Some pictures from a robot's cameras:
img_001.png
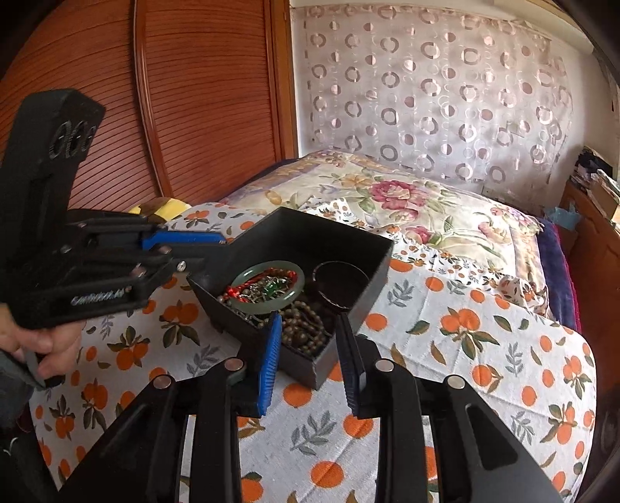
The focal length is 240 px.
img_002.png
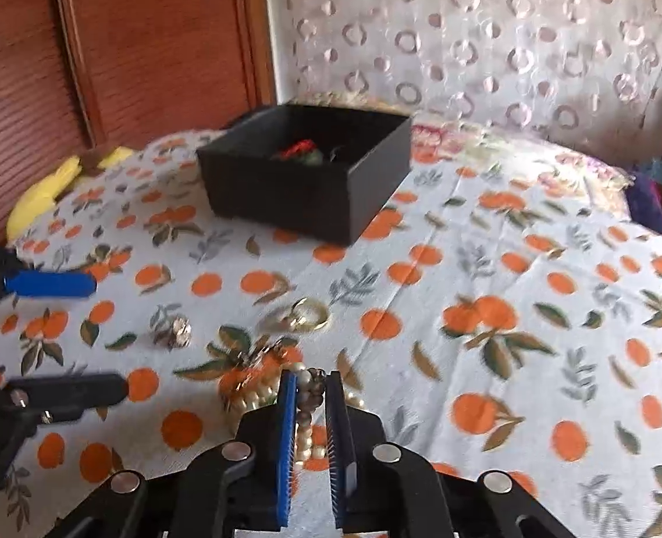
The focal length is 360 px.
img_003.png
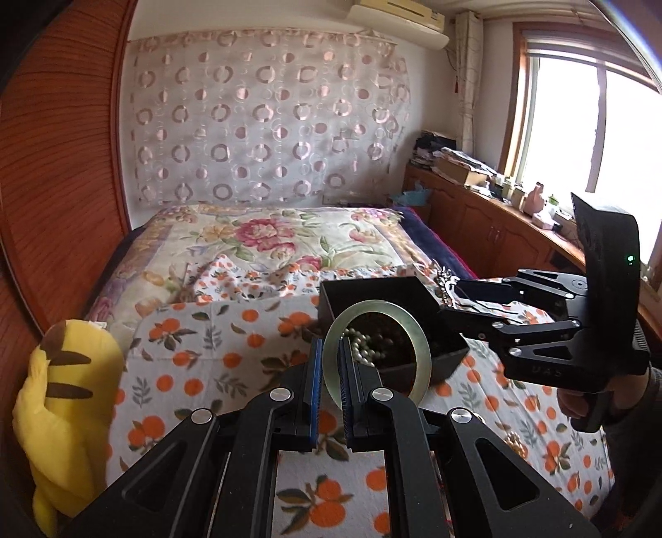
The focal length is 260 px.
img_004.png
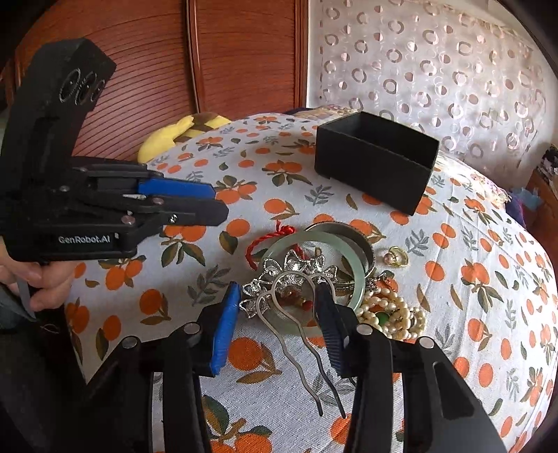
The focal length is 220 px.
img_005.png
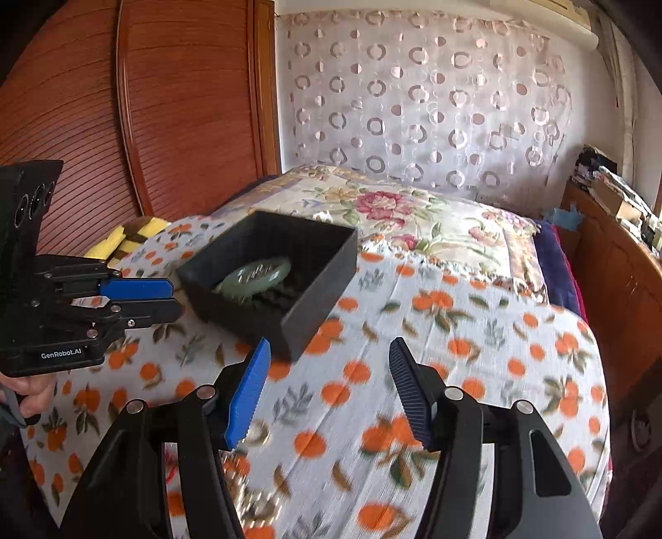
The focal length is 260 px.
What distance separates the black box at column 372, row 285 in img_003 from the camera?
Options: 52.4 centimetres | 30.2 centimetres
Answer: 30.2 centimetres
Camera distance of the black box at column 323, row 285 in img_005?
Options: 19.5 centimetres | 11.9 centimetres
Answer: 19.5 centimetres
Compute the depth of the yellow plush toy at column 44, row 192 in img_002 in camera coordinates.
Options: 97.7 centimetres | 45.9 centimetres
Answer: 45.9 centimetres
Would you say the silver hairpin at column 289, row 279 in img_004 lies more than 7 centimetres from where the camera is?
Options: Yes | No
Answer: Yes
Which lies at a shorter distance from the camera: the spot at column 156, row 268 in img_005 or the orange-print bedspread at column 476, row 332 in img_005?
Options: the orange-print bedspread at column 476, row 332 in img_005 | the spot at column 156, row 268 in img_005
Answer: the orange-print bedspread at column 476, row 332 in img_005
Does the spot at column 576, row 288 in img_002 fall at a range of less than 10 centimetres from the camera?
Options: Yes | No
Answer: No
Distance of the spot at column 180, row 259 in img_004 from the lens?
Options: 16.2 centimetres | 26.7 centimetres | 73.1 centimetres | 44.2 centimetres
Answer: 16.2 centimetres
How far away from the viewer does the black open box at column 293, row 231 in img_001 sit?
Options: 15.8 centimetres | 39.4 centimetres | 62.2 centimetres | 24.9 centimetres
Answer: 24.9 centimetres
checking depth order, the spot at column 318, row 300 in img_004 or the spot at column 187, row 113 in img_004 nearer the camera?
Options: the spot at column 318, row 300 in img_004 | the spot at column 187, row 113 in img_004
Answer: the spot at column 318, row 300 in img_004
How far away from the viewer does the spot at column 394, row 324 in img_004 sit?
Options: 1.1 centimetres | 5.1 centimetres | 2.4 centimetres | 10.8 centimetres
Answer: 10.8 centimetres
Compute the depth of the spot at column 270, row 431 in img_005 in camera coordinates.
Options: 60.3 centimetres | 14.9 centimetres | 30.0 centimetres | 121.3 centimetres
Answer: 14.9 centimetres
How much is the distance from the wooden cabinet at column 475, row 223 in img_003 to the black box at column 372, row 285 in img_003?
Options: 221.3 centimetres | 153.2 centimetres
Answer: 153.2 centimetres
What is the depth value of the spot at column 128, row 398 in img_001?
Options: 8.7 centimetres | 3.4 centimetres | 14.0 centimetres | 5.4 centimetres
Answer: 14.0 centimetres
